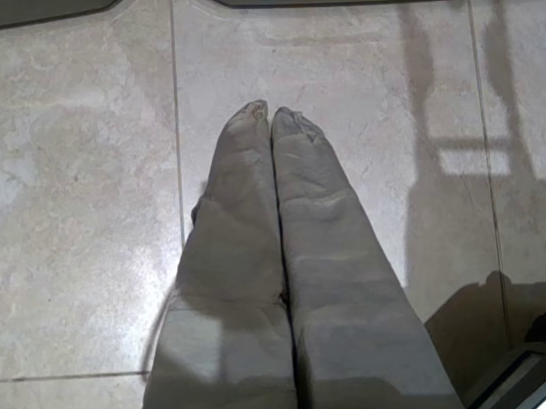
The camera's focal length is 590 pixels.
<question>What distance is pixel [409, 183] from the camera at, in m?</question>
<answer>Pixel [409, 183] sits about 0.651 meters away.</answer>
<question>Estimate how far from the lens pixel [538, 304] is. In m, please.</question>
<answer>Maybe 0.655 meters.</answer>
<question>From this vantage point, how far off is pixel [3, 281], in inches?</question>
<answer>Close to 23.7 inches.</answer>
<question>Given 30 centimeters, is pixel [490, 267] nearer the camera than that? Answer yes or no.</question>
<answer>no</answer>
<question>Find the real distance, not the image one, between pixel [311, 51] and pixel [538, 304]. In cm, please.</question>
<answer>Roughly 35.7 centimeters in a straight line.</answer>
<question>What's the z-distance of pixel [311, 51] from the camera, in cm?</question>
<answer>Somewhere near 65.1 centimeters.</answer>
